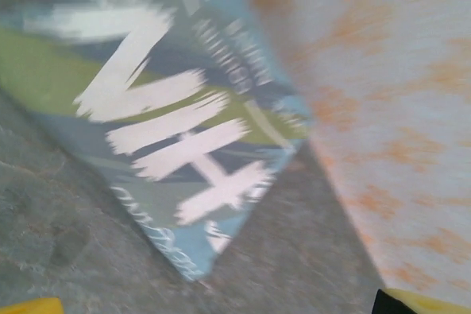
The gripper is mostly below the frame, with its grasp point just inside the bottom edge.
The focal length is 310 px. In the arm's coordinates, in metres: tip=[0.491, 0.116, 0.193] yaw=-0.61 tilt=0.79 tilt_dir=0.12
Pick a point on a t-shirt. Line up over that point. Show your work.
T-shirt: pixel (178, 118)
Where the gripper would land: (80, 245)
Error right in the picture ≈ 0.065 m
Error up in the picture ≈ 0.099 m
Picture right, in the arm's axes = (cos(yaw), sin(yaw)) = (cos(-0.61), sin(-0.61)) = (0.820, -0.573)
Picture up, in the arm's axes = (-sin(yaw), cos(yaw)) = (0.573, 0.820)
Move = error right × picture right + error up × picture up = 0.065 × (0.820, -0.573) + 0.099 × (0.573, 0.820) = (0.110, 0.044) m
Goal = tip + move = (0.491, 0.116) + (0.110, 0.044) = (0.601, 0.160) m
Distance to move = √(0.110² + 0.044²) = 0.118 m
Lined up already (within 0.02 m)? 0.118 ≥ 0.02, so no
